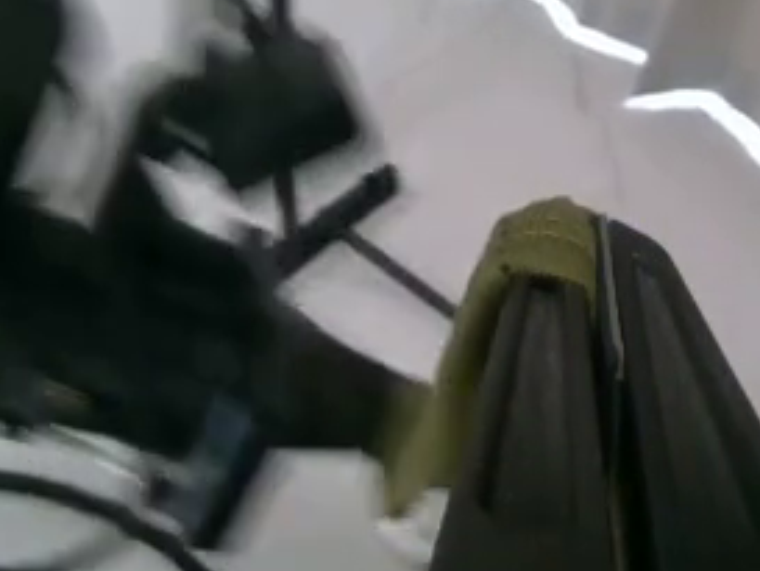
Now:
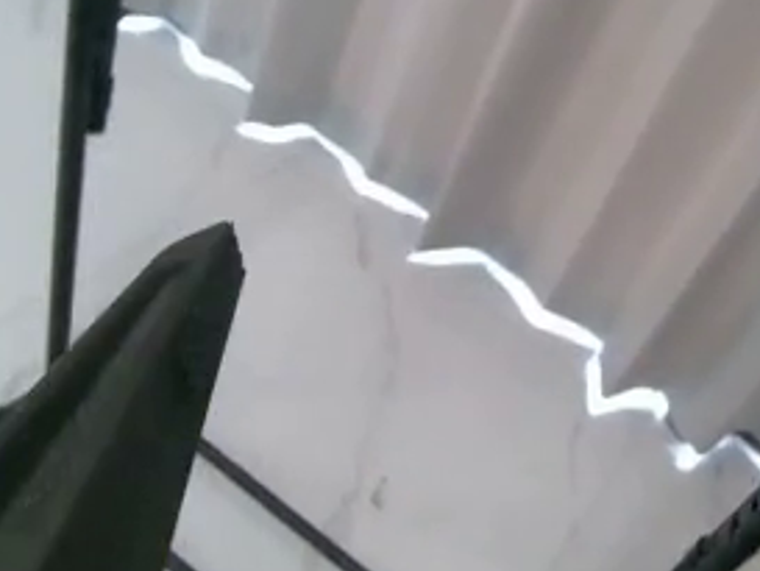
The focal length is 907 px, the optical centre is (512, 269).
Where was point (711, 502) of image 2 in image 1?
out of view
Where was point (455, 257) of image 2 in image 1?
[674, 101]
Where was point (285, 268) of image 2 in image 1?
[501, 122]
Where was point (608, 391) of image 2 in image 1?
out of view
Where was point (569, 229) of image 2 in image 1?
out of view
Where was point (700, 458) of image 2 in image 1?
out of view
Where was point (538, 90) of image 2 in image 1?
out of view
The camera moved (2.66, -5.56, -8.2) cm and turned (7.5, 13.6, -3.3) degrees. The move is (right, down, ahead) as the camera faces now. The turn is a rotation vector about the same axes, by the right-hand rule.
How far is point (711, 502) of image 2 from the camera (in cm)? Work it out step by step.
Same point in image 1: out of view, so can't triangulate
Depth ≈ 149.1 cm
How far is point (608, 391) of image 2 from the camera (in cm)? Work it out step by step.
Same point in image 1: out of view, so can't triangulate
Depth ≈ 154.7 cm
